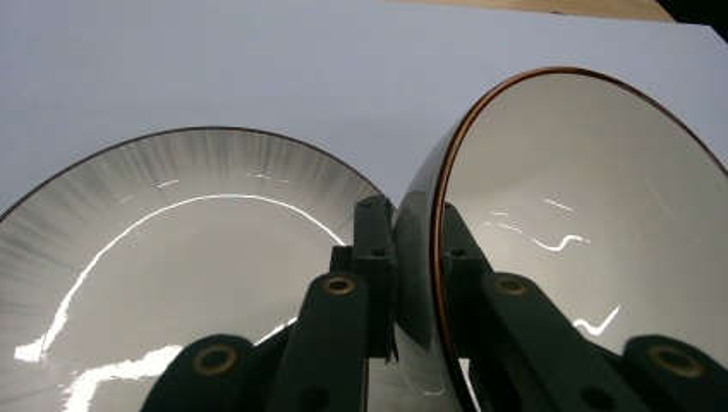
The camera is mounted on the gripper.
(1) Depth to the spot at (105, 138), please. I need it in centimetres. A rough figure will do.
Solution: 20
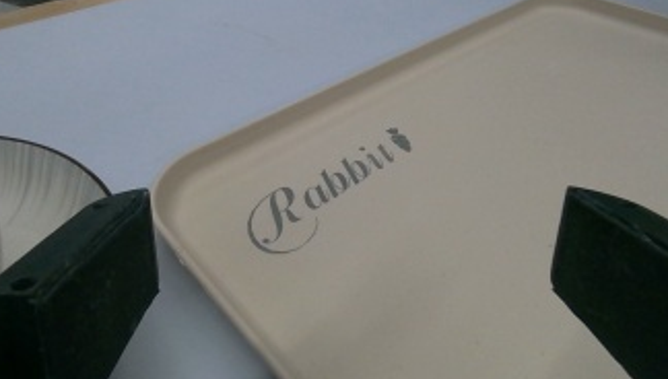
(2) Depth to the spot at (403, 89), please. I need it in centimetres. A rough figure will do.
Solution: 27
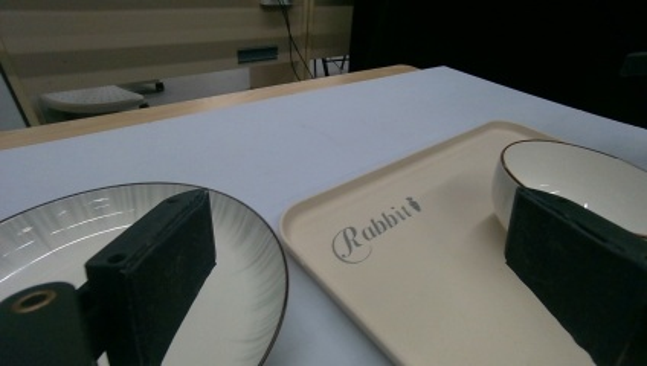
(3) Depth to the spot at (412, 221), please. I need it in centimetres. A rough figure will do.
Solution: 27
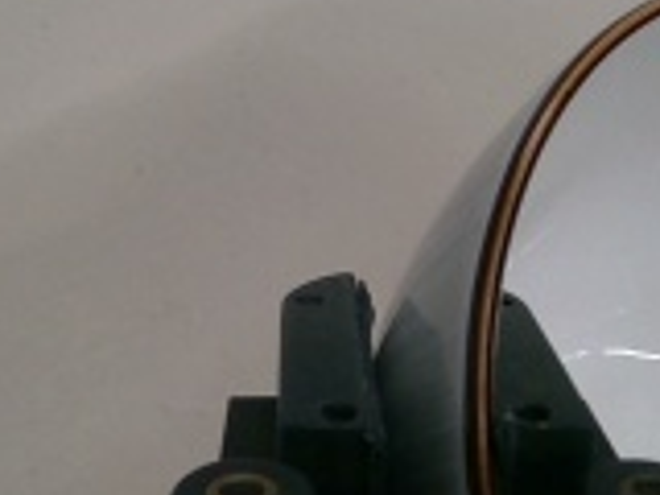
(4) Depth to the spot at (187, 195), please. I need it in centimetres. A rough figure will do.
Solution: 15
